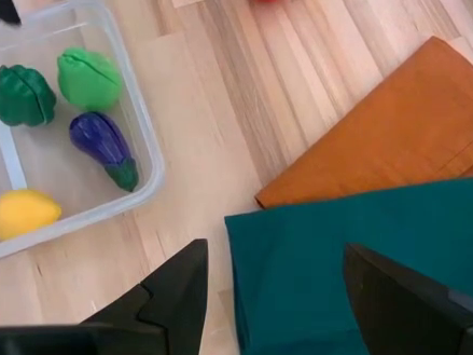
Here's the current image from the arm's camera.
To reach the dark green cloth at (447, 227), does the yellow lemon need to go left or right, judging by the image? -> right
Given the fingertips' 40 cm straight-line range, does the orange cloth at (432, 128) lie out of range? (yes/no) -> no
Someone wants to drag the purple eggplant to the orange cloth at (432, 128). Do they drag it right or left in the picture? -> right
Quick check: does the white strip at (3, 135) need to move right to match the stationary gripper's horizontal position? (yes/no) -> yes
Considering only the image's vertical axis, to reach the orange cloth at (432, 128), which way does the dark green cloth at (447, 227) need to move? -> up
